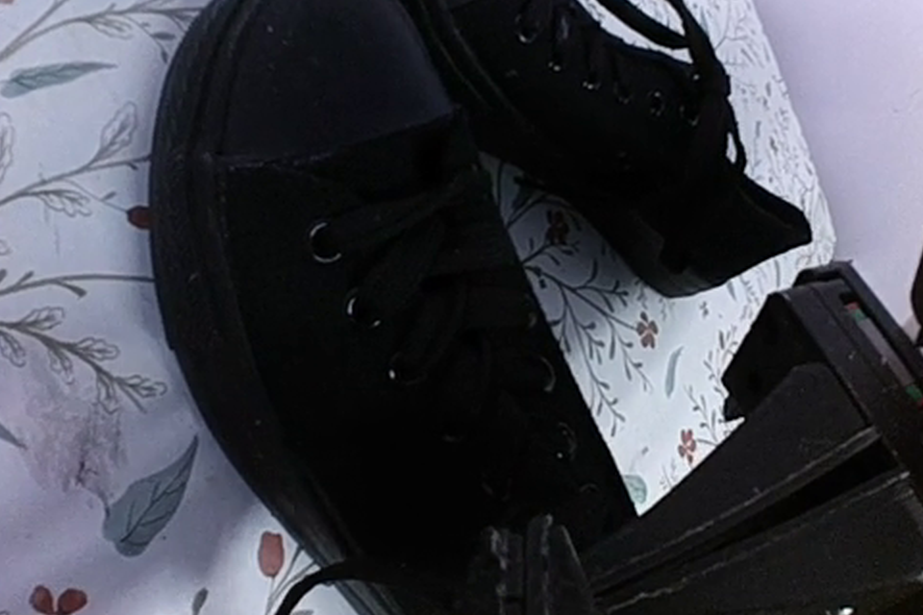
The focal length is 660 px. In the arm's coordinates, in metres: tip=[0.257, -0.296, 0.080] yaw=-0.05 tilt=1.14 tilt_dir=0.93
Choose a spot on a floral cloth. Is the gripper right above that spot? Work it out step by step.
Floral cloth: at (95, 550)
Going straight down, the gripper lands at: (336, 529)
Error right in the picture ≈ -0.044 m
Error up in the picture ≈ -0.011 m
Picture right, in the arm's axes = (cos(yaw), sin(yaw)) = (cos(-0.05), sin(-0.05)) = (0.999, -0.050)
Picture up, in the arm's axes = (-sin(yaw), cos(yaw)) = (0.050, 0.999)
Move = error right × picture right + error up × picture up = -0.044 × (0.999, -0.050) + (-0.011) × (0.050, 0.999) = (-0.045, -0.009) m
Target = tip + move = (0.257, -0.296) + (-0.045, -0.009) = (0.212, -0.305) m
Distance to move = √((-0.045)² + (-0.009)²) = 0.046 m
Lined up (within 0.02 m)? 0.046 ≥ 0.02, so no
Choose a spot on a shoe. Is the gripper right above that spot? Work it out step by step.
Shoe: at (620, 127)
Going straight down, the gripper lands at: (336, 529)
Error right in the picture ≈ 0.092 m
Error up in the picture ≈ 0.131 m
Picture right, in the arm's axes = (cos(yaw), sin(yaw)) = (cos(-0.05), sin(-0.05)) = (0.999, -0.050)
Picture up, in the arm's axes = (-sin(yaw), cos(yaw)) = (0.050, 0.999)
Move = error right × picture right + error up × picture up = 0.092 × (0.999, -0.050) + 0.131 × (0.050, 0.999) = (0.098, 0.126) m
Target = tip + move = (0.257, -0.296) + (0.098, 0.126) = (0.355, -0.170) m
Distance to move = √(0.098² + 0.126²) = 0.160 m
Lined up (within 0.02 m)? 0.160 ≥ 0.02, so no
